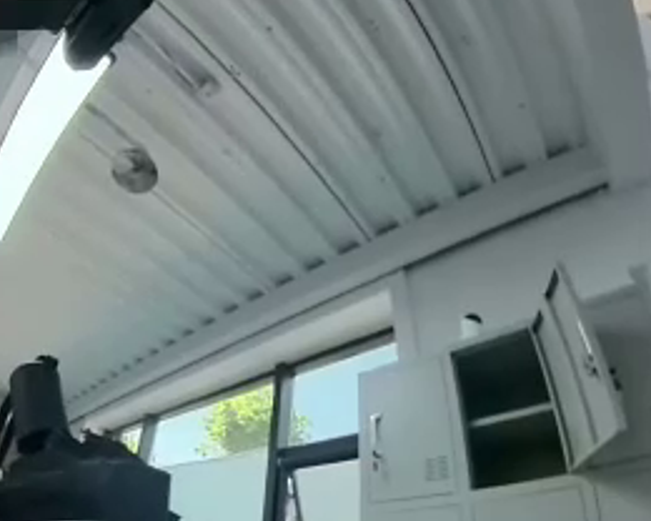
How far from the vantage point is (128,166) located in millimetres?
1430

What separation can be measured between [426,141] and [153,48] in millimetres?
1263

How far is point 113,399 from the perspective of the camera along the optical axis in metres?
3.114

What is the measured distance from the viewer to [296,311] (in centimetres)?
234.5

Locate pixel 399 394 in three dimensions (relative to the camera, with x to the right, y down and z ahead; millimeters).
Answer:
(235, 398, 1110)

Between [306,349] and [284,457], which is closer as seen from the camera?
[284,457]

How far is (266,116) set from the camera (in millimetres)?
1737

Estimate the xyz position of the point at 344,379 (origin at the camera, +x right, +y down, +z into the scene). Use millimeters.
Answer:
(130, 727, 2281)

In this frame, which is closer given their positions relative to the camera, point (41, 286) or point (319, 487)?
point (319, 487)

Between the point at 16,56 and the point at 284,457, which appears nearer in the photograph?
the point at 16,56

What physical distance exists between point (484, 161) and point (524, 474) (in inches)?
58.28

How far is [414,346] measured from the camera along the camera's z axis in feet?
5.762

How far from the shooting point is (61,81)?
1.180 meters

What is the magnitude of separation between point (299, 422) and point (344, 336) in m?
0.621

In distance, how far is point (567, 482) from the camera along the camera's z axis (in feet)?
2.321

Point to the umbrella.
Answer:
(46, 469)

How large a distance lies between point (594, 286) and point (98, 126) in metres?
2.318

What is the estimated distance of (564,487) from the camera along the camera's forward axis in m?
0.702
